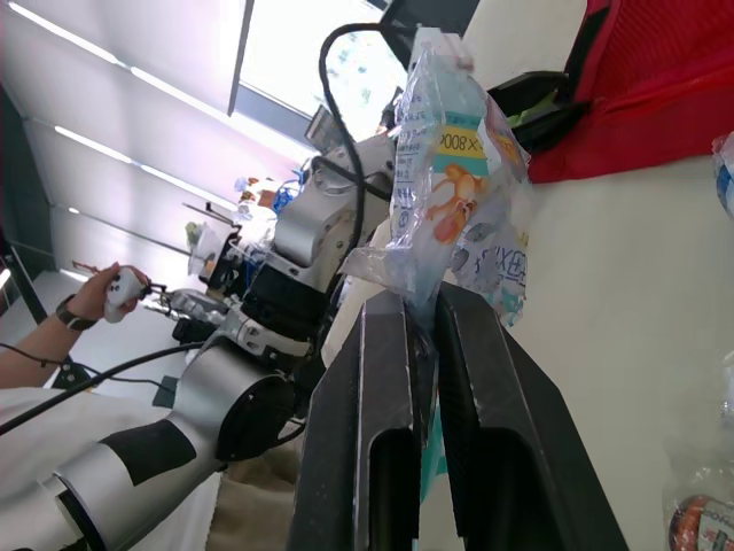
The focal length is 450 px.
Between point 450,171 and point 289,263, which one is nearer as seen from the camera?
point 450,171

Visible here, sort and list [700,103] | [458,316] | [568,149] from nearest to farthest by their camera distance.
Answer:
[458,316], [700,103], [568,149]

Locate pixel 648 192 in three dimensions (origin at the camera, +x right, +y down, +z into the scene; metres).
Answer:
(0.153, -0.046, 0.242)

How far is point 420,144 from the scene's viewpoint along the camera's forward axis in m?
0.104

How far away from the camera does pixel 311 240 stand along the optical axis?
0.336 metres

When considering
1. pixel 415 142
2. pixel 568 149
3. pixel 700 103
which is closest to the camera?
pixel 415 142

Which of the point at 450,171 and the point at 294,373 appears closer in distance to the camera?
the point at 450,171

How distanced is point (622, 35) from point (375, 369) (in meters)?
0.337

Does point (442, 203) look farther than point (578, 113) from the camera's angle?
No

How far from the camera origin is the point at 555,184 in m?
0.319

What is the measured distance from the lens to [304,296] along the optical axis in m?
0.347

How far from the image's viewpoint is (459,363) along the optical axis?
0.221ft

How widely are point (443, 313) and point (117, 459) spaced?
0.291m

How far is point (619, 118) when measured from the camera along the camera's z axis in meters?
0.279

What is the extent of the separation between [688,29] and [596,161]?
8.2 cm

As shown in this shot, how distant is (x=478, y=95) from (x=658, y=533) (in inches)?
7.08

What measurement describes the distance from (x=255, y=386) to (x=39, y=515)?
0.142 meters

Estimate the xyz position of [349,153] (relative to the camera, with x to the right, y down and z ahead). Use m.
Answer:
(-0.015, -0.094, 0.344)

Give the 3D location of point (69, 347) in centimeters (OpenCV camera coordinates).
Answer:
(-58.3, 13.9, 85.9)

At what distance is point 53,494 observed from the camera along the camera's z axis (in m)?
0.266

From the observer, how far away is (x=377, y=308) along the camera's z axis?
8.2cm

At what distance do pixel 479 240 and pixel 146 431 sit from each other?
11.61 inches

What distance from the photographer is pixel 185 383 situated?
333 millimetres
